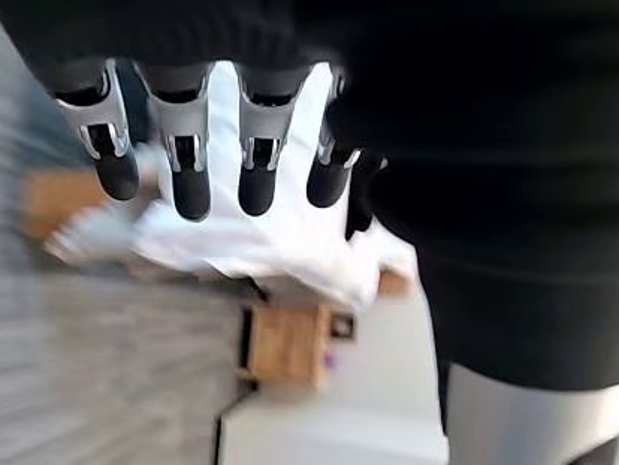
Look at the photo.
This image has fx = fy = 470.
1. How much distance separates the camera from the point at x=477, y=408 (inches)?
3.8 inches.
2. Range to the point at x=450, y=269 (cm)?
8.3 centimeters.
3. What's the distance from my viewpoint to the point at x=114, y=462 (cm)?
112.9 centimeters.
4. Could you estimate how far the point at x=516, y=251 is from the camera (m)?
0.073 meters.
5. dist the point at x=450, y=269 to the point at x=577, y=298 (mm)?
19 millimeters.
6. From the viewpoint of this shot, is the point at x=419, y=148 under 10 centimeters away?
Yes.
